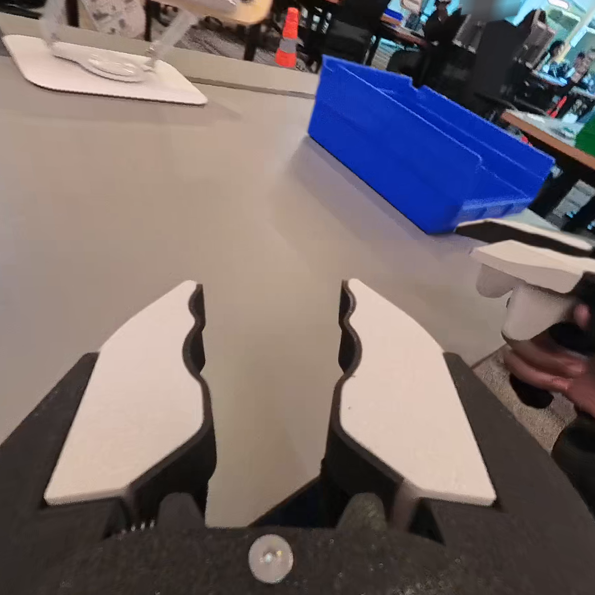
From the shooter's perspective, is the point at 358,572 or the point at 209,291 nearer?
the point at 358,572

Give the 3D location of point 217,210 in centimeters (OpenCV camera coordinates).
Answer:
(-7.7, -8.1, 33.8)

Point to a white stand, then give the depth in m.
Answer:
[107,67], 0.469 m

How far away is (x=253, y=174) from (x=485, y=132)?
37.8cm

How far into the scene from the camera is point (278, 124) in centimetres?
57.1

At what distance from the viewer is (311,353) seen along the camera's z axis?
9.84 inches

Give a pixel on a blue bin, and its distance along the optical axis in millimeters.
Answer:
(417,155), 437 millimeters

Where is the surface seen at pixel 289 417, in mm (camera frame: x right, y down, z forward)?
(-6, 71, 208)

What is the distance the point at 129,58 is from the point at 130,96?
0.147m

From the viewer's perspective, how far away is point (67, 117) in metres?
0.367

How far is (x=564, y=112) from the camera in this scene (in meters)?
5.275

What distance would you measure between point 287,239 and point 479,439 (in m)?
0.289

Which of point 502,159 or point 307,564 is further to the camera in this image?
point 502,159

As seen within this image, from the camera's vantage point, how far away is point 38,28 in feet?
1.702

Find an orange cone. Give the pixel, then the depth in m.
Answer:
[288, 37], 1.828 m

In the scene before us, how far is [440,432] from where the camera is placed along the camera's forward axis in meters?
0.072

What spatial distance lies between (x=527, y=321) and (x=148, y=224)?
28.4 centimetres

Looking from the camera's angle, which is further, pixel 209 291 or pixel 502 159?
pixel 502 159

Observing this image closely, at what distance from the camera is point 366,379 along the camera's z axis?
0.084 m

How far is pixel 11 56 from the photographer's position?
1.393 ft
